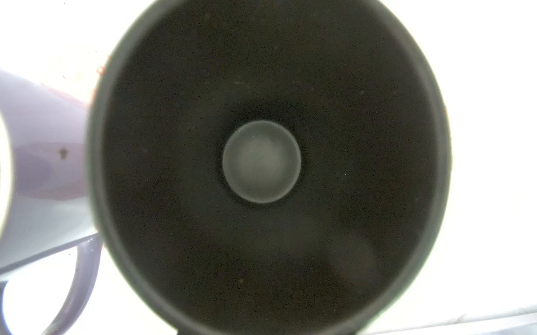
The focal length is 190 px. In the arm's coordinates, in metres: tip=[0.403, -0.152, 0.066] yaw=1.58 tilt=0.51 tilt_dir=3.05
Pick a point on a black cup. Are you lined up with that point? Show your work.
Black cup: at (297, 263)
Going straight down, the gripper lands at: (260, 233)
Error right in the picture ≈ 0.012 m
Error up in the picture ≈ 0.013 m (measured in the arm's xy plane; from this camera angle, the point appears below the landing spot)
Picture right, in the arm's axes = (cos(yaw), sin(yaw)) = (cos(1.58), sin(1.58)) = (-0.009, 1.000)
Picture up, in the arm's axes = (-sin(yaw), cos(yaw)) = (-1.000, -0.009)
Move = error right · picture right + error up · picture up = 0.012 · (-0.009, 1.000) + 0.013 · (-1.000, -0.009) = (-0.013, 0.012) m
Target = tip + move = (0.403, -0.152) + (-0.013, 0.012) = (0.390, -0.140) m
Distance to move = √((-0.013)² + 0.012²) = 0.018 m
Lined up (within 0.02 m)? 0.018 < 0.02, so yes
